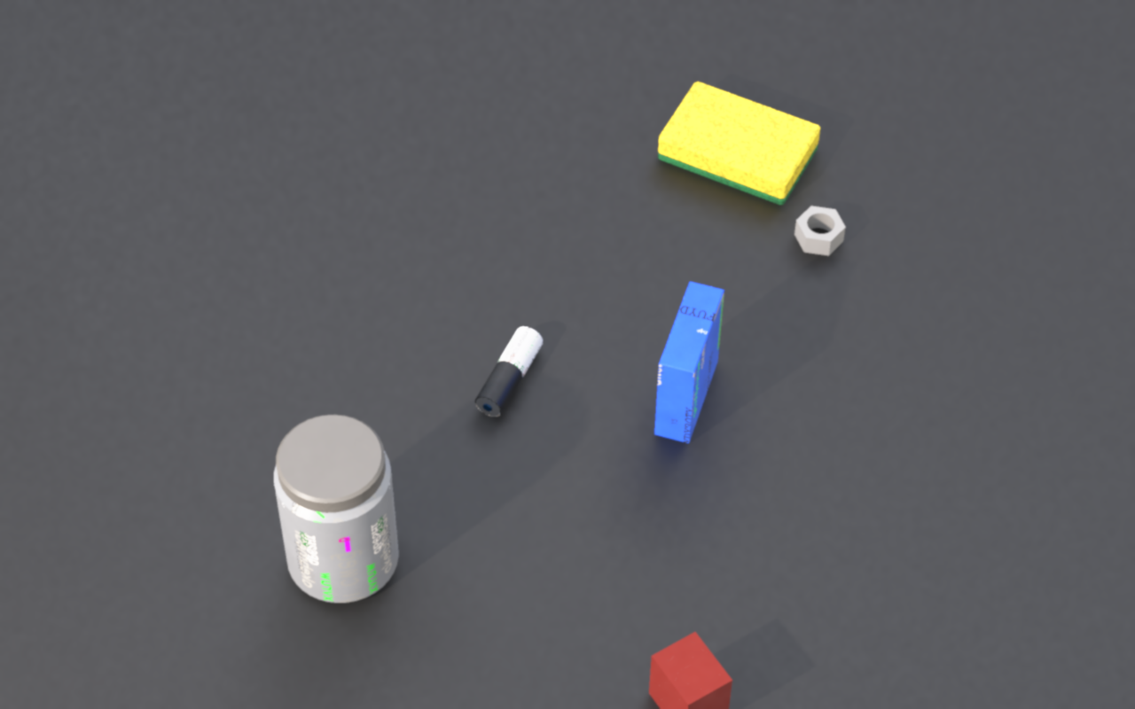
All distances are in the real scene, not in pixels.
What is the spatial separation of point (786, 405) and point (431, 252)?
0.296 meters

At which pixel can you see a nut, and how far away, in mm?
(822, 222), 1768 mm

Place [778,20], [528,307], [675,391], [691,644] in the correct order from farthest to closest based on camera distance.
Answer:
[778,20] → [528,307] → [675,391] → [691,644]

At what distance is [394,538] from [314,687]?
111 millimetres

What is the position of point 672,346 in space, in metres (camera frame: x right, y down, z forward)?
(0.072, -0.006, 1.598)

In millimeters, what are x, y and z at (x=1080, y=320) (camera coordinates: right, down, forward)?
(378, -25, 1720)

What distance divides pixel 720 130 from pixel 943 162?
176 mm

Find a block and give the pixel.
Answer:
(689,677)

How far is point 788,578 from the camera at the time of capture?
5.189 ft

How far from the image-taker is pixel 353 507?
1483mm

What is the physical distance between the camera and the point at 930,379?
1686 millimetres

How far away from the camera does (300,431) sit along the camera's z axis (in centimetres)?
150.4

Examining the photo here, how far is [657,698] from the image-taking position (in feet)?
4.975

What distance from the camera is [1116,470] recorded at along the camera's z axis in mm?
1638

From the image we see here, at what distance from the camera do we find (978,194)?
5.890 ft

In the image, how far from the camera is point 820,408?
1669 mm

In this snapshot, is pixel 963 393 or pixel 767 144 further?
pixel 767 144

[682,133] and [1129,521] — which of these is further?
[682,133]

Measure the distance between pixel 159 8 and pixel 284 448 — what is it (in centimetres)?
56.4
